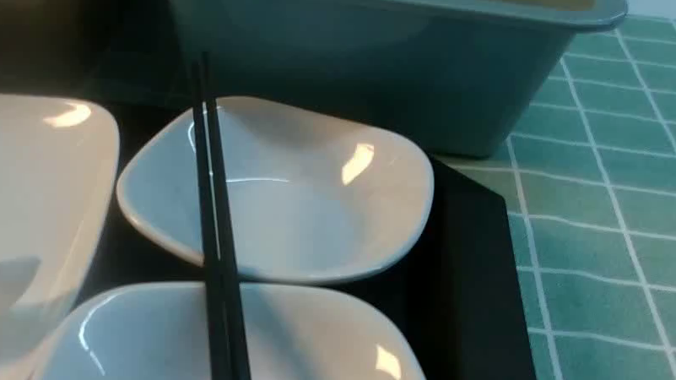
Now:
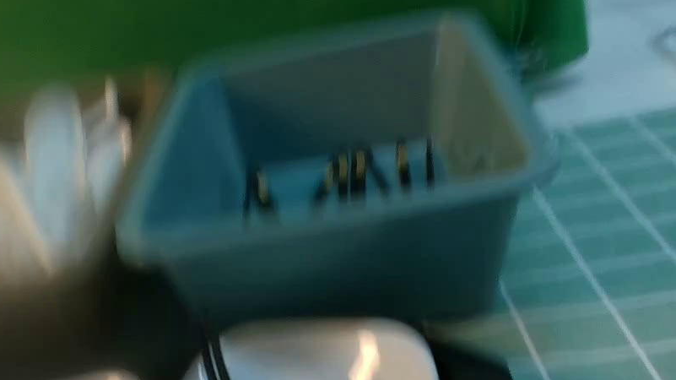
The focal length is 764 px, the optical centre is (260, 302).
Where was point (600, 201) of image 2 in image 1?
[625, 88]
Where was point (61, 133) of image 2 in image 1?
out of view
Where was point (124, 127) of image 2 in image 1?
out of view
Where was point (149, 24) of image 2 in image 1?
out of view
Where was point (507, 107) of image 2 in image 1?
out of view
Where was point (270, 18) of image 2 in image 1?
out of view
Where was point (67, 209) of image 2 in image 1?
out of view
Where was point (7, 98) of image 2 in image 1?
out of view
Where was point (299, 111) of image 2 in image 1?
out of view
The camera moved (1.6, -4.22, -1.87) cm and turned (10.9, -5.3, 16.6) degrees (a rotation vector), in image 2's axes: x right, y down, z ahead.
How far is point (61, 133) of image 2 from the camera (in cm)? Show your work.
Same point in image 1: out of view, so can't triangulate
Depth by eye ≈ 54.0 cm
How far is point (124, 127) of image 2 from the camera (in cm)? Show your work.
Same point in image 1: out of view, so can't triangulate
Depth by eye ≈ 55.7 cm
